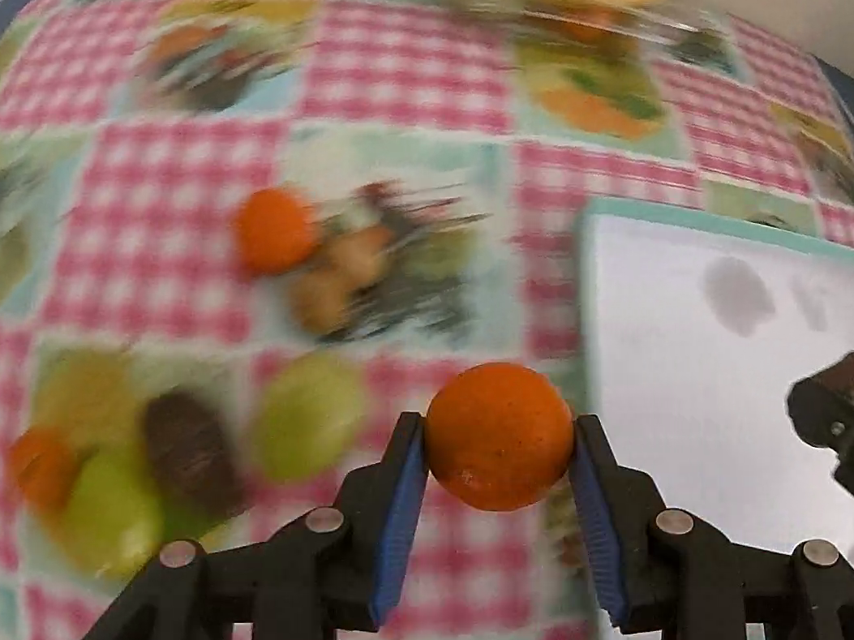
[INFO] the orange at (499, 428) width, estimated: 3.3 cm.
